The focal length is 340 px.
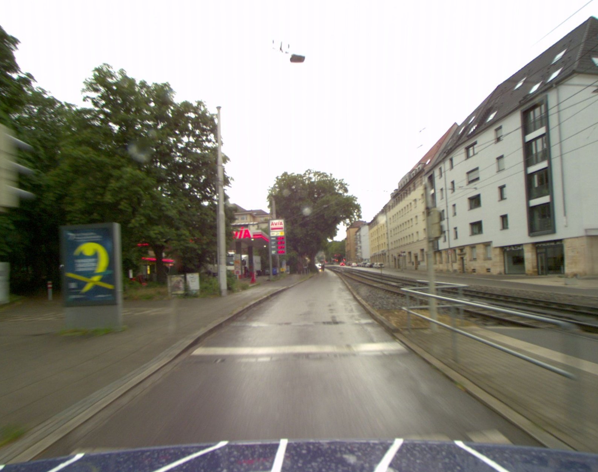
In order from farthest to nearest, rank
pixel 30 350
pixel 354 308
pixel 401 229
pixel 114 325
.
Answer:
pixel 401 229
pixel 354 308
pixel 114 325
pixel 30 350

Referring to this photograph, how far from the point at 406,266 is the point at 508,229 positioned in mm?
37713

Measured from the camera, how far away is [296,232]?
63.1 m

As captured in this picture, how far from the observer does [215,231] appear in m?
21.5

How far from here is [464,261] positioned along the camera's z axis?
147ft

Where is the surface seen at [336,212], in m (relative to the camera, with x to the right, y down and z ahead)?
(6.51, -4.19, 63.77)

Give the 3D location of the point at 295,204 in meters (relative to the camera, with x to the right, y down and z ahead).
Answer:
(-0.92, -5.66, 64.32)

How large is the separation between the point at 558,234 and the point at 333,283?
768 inches

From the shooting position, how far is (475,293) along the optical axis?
2042cm

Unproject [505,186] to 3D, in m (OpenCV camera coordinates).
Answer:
(21.02, -4.97, 36.66)

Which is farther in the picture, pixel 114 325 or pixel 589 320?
pixel 589 320

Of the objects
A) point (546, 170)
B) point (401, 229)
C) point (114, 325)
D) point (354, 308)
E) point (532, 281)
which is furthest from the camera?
point (401, 229)

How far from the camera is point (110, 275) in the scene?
7734mm

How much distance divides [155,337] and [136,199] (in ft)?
48.8

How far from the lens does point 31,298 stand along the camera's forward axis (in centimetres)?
1851

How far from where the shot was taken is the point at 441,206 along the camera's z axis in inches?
2008

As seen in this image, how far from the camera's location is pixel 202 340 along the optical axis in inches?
281

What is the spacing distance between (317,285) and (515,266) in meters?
23.8

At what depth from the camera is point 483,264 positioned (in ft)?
131

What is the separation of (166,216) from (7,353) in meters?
11.8

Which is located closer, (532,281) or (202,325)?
(202,325)

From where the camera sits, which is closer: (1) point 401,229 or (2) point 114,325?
(2) point 114,325

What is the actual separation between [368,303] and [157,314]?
8.05 meters
